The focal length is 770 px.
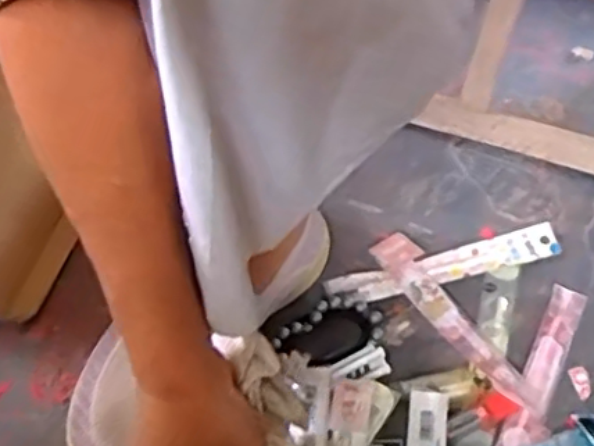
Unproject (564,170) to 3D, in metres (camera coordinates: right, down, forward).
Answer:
(0.210, -0.041, 0.617)

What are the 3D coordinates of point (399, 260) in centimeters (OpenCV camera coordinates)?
(7.2, 2.7, 55.0)

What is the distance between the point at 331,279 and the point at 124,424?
184mm

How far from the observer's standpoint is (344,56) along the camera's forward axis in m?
0.253

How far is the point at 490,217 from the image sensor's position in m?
0.592

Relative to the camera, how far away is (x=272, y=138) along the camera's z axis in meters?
0.306

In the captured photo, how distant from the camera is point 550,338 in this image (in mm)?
535

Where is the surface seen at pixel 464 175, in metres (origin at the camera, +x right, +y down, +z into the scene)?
(0.132, -0.037, 0.617)

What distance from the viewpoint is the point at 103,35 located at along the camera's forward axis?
0.297m

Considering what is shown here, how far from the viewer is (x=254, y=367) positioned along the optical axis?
38.8 centimetres

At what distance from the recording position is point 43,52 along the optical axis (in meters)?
0.286

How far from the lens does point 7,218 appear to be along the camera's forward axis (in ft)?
1.728

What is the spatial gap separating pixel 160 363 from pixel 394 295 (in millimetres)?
249

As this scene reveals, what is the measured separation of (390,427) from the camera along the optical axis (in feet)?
1.602
